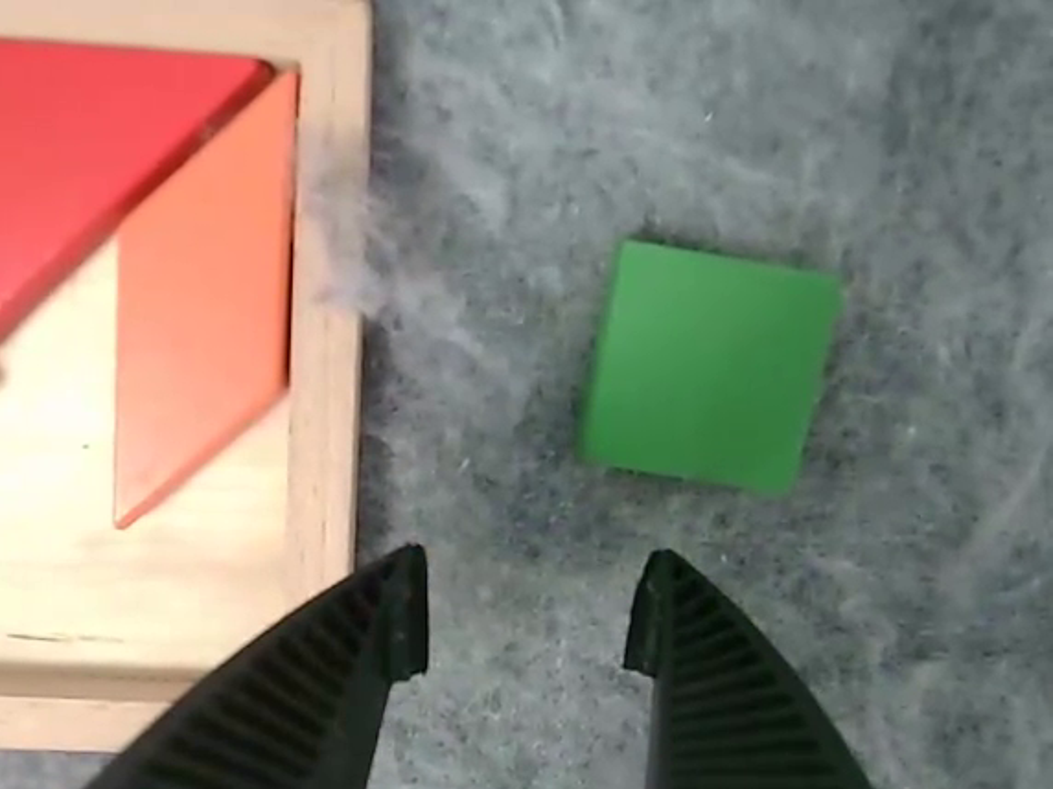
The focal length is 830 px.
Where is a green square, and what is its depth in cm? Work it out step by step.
Position in the image: (713, 365)
Edges: (595, 347), (821, 390)
Size in pixels = sqrt((821 - 595)^2 + (390 - 347)^2) = 230 px
Real size ≈ 3.8 cm
Depth = focal length * real size / size in pixels = 830 * 3.8 / 230 = 13.7 cm
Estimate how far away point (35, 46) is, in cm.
13.1
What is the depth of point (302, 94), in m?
0.133
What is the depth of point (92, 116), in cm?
13.3
